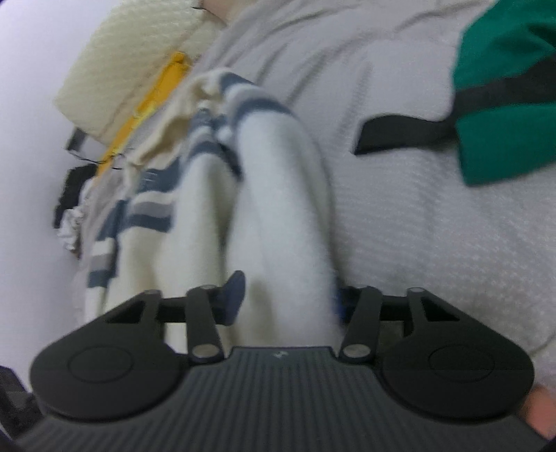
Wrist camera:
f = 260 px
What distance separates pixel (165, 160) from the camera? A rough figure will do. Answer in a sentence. Looking through the camera, pixel (165, 160) is about 44 cm away.
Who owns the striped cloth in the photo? The photo can't show who owns the striped cloth, so I can't tell.
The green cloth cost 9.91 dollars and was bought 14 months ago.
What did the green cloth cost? 9.91 dollars
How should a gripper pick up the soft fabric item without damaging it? Pinch a fold gently, then lift slowly
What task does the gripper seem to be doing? It seems to be handling a piece of clothing, perhaps to fold or tidy it.
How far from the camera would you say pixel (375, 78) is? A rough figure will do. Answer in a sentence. Looking through the camera, pixel (375, 78) is about 22 cm away.
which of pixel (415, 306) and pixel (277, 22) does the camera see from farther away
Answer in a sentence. When pixel (415, 306) and pixel (277, 22) are compared by camera distance, the farther is pixel (277, 22).
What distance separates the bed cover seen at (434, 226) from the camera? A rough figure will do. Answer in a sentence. The image puts the bed cover seen at (434, 226) at a depth of 14 cm.
